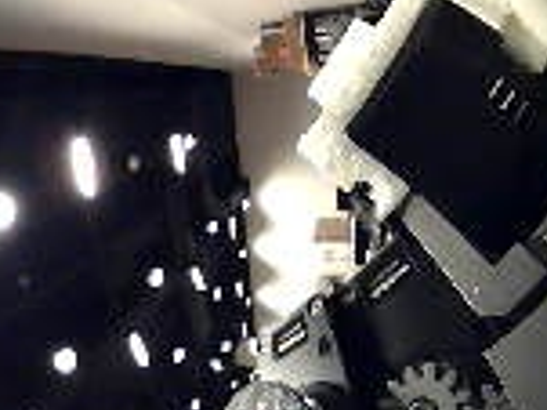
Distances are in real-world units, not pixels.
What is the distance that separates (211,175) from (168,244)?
1864 millimetres

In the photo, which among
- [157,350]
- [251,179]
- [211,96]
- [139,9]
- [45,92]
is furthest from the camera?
[251,179]

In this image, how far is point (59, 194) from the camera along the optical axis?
284.0 centimetres

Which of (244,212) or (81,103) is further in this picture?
(244,212)

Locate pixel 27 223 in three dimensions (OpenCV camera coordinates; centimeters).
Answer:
(-275.8, 39.4, 247.2)

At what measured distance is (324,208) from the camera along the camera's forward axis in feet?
21.631

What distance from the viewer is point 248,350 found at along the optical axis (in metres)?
7.579

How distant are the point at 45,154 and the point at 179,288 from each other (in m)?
3.421

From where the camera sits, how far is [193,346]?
5.569m

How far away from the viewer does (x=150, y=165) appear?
4.291 meters

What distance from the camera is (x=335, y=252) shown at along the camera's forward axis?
6.710 metres

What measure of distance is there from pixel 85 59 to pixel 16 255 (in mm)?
2690

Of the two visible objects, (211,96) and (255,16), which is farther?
(211,96)

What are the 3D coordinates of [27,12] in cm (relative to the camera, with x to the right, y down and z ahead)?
(-179.1, -125.9, 116.5)

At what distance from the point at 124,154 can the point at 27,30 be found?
2.385 m

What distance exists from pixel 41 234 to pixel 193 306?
11.402 feet

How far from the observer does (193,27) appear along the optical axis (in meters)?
2.295

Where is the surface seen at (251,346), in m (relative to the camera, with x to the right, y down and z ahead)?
(-0.533, 4.008, 7.588)

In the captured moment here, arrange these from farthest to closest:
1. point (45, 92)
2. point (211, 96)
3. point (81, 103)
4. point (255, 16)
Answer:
point (211, 96) > point (81, 103) > point (45, 92) > point (255, 16)

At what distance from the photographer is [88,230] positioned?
3167 millimetres

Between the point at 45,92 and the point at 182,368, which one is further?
the point at 182,368

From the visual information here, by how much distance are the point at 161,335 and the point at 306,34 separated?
5.154m

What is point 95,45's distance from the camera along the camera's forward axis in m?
2.473
